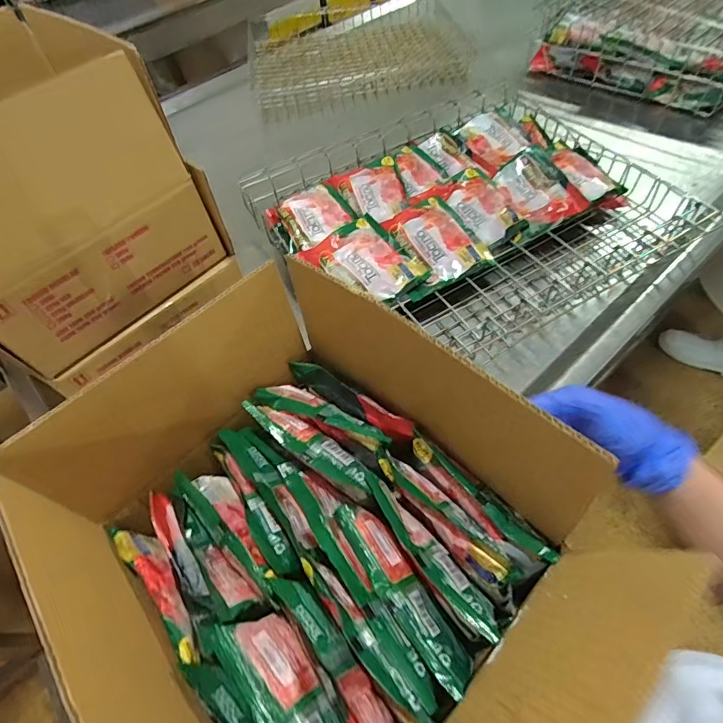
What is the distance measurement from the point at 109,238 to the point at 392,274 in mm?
330

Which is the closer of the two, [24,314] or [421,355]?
[421,355]

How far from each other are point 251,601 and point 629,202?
735mm

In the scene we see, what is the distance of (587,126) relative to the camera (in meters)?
0.865

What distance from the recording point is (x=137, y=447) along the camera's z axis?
0.393m

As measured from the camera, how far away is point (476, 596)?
1.121 ft

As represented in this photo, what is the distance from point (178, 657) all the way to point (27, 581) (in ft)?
0.429

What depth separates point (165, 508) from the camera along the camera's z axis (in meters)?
0.404

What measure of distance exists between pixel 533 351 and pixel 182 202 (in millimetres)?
463

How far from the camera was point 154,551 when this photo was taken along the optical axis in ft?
1.316

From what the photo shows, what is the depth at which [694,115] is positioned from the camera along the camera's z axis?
0.822 metres

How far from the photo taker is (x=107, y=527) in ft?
1.313

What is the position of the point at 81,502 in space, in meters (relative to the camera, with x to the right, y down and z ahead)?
(-0.230, 0.116, 0.379)

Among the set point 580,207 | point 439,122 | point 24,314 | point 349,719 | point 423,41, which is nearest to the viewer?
point 349,719

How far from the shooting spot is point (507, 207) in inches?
25.18

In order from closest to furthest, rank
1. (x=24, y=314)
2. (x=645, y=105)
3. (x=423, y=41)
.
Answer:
(x=24, y=314) < (x=645, y=105) < (x=423, y=41)

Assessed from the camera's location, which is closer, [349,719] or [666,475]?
[349,719]

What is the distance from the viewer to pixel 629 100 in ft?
2.902

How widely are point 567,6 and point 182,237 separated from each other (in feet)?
3.030

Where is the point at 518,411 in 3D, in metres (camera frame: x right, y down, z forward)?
(0.097, 0.030, 0.282)

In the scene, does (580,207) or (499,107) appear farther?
(499,107)

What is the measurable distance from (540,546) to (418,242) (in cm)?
43.0

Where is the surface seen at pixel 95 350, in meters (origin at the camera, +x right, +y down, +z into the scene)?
(-0.308, -0.013, 0.532)
